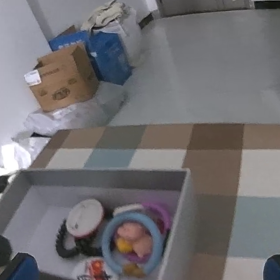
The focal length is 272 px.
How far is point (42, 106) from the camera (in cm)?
114.9
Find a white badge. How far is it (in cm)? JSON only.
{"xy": [97, 272], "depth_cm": 21.7}
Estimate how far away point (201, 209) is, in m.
0.24
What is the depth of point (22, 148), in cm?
103.4
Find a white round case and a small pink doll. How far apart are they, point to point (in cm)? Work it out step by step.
White round case: at (87, 218), depth ≈ 24.2 cm
Small pink doll: at (133, 236), depth ≈ 21.3 cm
Offset across the image ≈ 4.6 cm
Depth offset = 24.2 - 21.3 = 2.9 cm
Straight-line distance = √(offset across the image² + depth offset²) = √(4.6² + 2.9²) = 5.4 cm
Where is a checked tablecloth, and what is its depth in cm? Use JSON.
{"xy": [267, 224], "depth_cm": 21.1}
